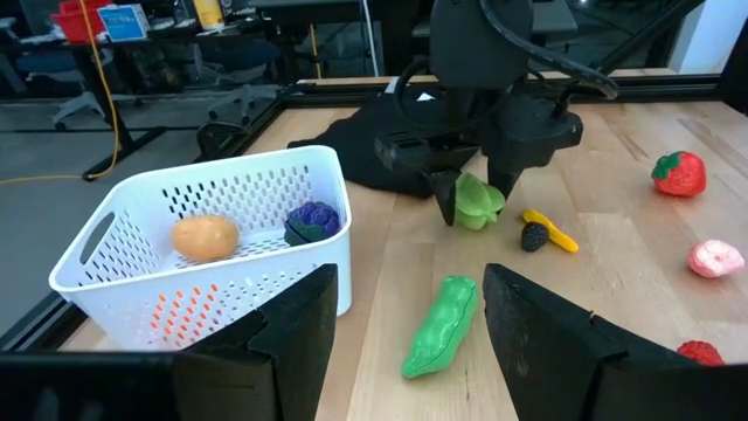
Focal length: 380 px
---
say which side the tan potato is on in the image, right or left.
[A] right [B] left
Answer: B
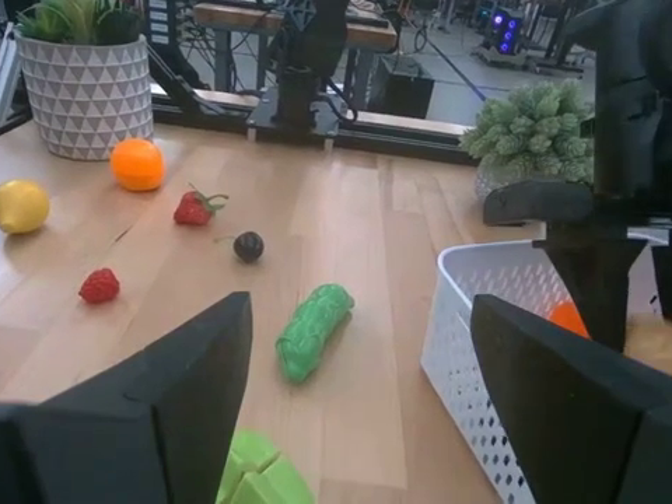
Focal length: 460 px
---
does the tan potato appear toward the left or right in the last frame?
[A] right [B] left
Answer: A
